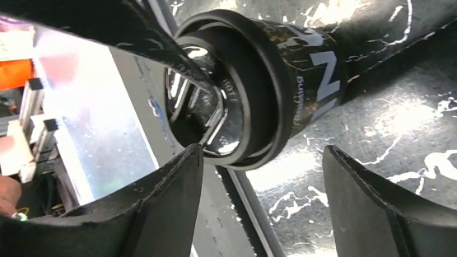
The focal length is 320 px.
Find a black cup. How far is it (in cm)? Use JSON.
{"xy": [278, 74], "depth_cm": 15.0}
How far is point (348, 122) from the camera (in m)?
0.239
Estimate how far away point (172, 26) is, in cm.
36.2
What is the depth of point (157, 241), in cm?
8.9
